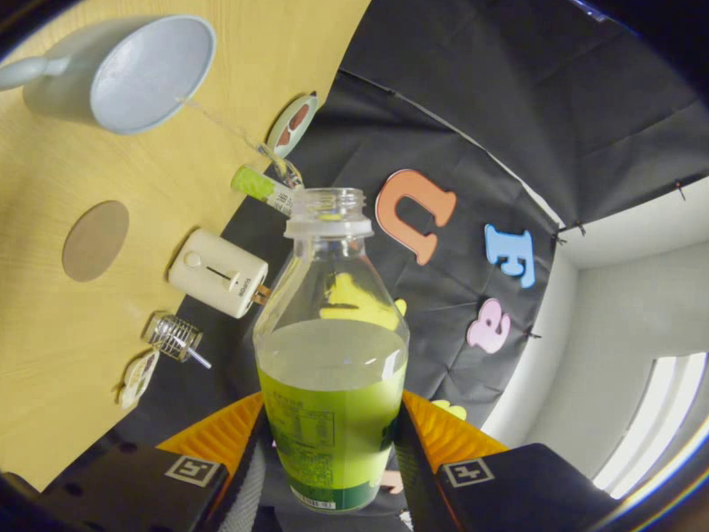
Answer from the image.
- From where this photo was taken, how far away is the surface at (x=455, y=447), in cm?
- ~8.2cm
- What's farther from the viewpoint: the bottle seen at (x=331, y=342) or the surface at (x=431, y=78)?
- The surface at (x=431, y=78)
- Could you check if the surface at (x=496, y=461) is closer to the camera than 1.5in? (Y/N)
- N
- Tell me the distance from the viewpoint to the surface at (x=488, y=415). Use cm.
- ~110.5cm
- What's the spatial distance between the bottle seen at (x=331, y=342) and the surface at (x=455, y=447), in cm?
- ~6.8cm
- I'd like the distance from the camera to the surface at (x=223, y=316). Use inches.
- ~29.2in
